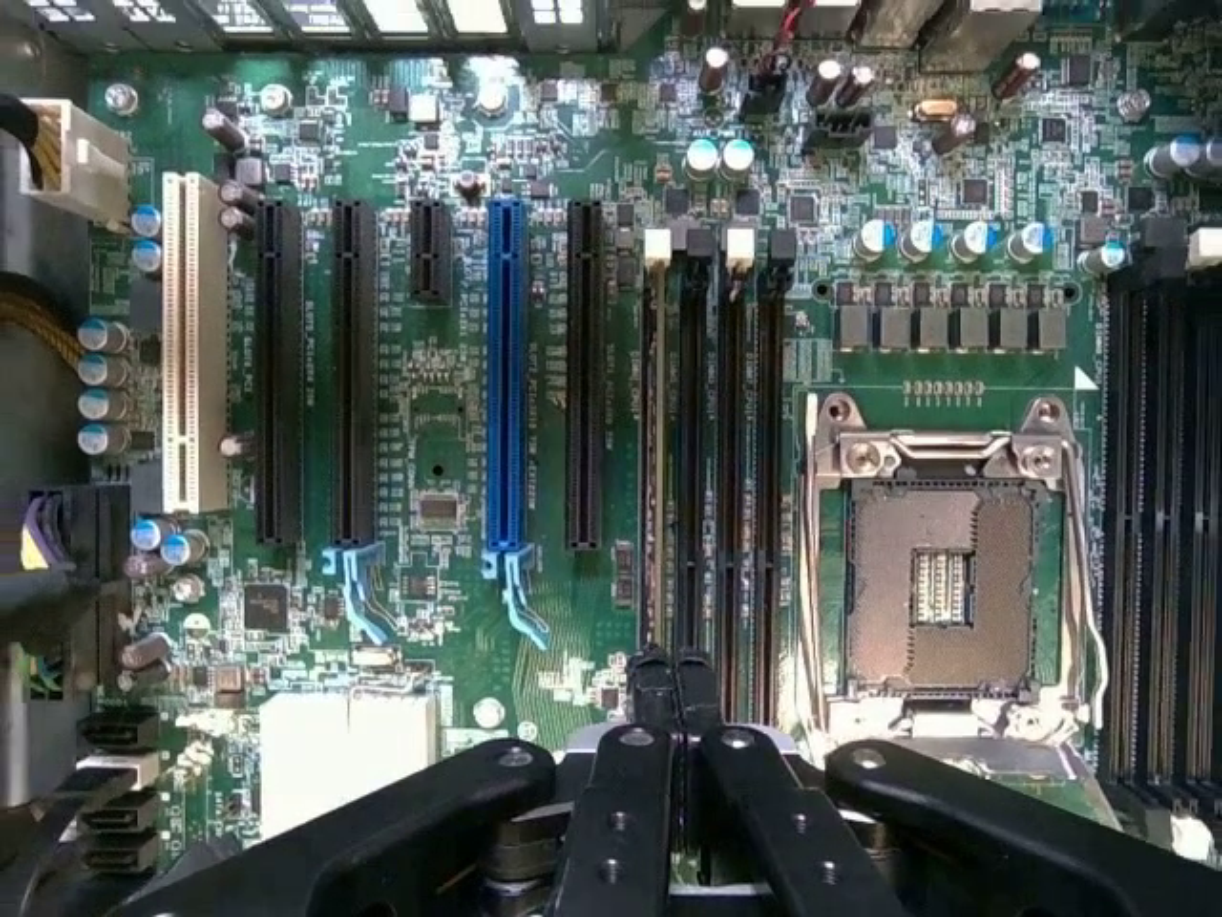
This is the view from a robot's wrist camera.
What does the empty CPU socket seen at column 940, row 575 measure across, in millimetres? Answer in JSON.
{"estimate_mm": 47}
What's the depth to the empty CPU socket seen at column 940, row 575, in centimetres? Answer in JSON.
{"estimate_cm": 19.9}
